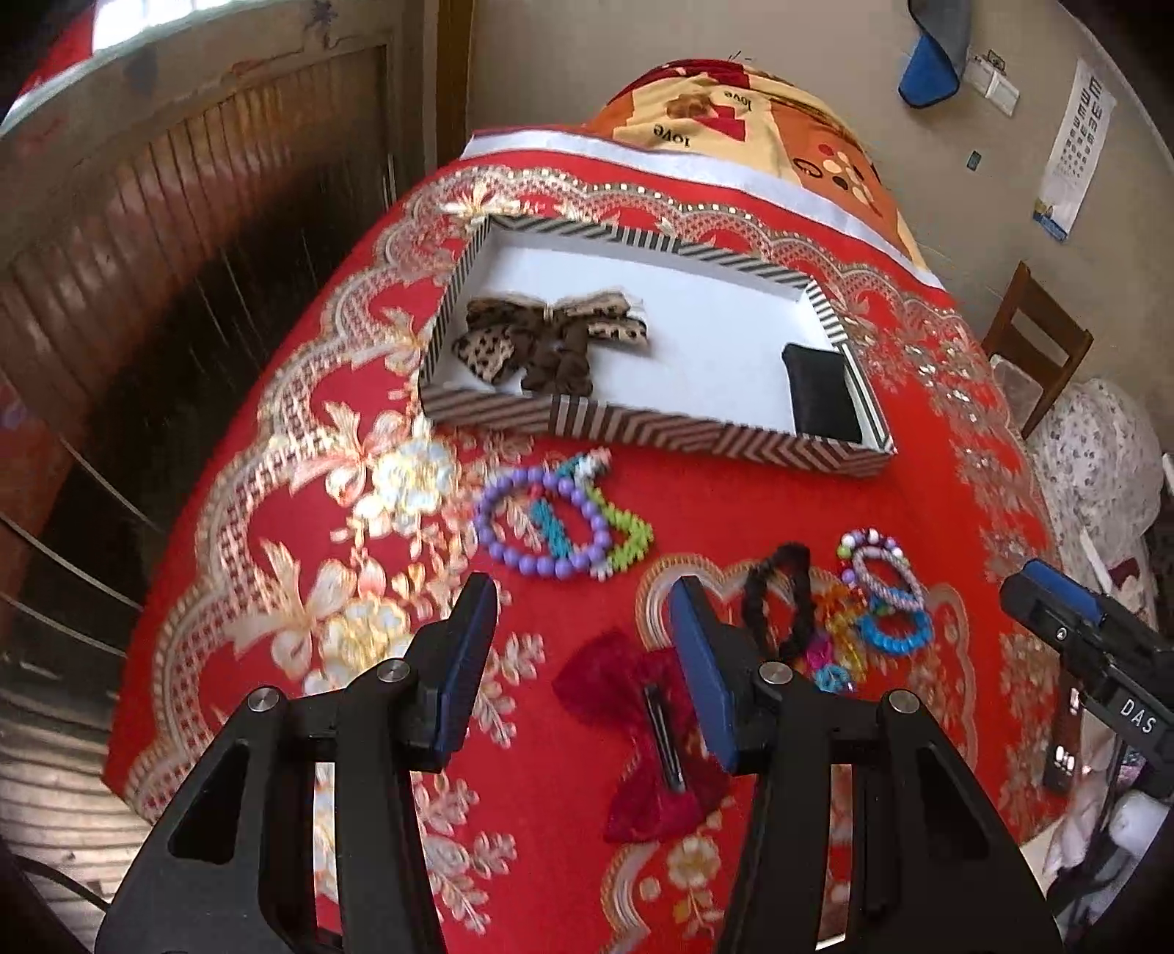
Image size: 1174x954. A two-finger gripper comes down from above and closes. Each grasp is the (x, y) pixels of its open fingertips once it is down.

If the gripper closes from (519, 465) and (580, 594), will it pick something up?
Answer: Yes

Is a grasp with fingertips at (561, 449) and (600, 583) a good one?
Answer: No

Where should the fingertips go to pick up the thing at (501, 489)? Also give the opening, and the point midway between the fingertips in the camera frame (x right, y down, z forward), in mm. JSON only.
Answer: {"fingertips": [[539, 461], [576, 597]], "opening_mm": 83, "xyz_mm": [-13, 23, 243]}

